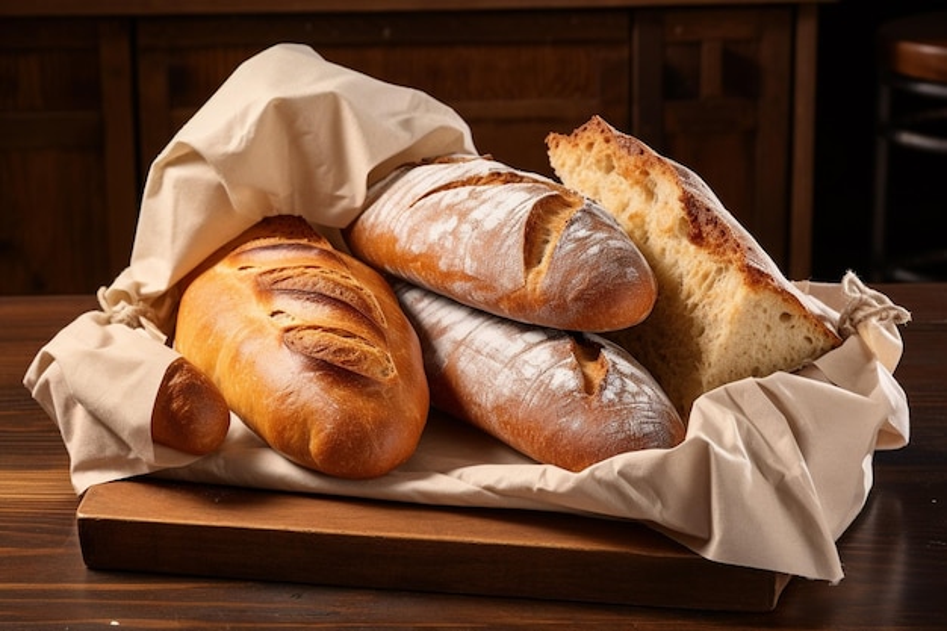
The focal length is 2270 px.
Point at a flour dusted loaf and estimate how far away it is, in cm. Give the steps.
Location: (506, 244)
Opposite edges: (369, 205), (654, 289)
Span in the image = sqrt((654 - 369)^2 + (289 - 205)^2) = 297 px
True span ≈ 18.0 cm
Distance = focal length * true span / span in the image = 2270 * 18.0 / 297 = 137.6 cm
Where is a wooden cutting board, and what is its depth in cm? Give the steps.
Location: (404, 547)
Opposite edges: (77, 516), (785, 583)
Span in the image = sqrt((785 - 77)^2 + (583 - 516)^2) = 711 px
True span ≈ 38.1 cm
Distance = focal length * true span / span in the image = 2270 * 38.1 / 711 = 121.6 cm
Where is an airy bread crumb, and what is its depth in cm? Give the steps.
Location: (692, 271)
Opposite edges: (583, 126), (770, 371)
Span in the image = sqrt((770 - 583)^2 + (371 - 126)^2) = 308 px
True span ≈ 18.6 cm
Distance = focal length * true span / span in the image = 2270 * 18.6 / 308 = 137.1 cm
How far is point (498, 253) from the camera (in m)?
1.359
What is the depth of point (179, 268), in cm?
153.1
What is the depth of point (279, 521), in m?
1.230
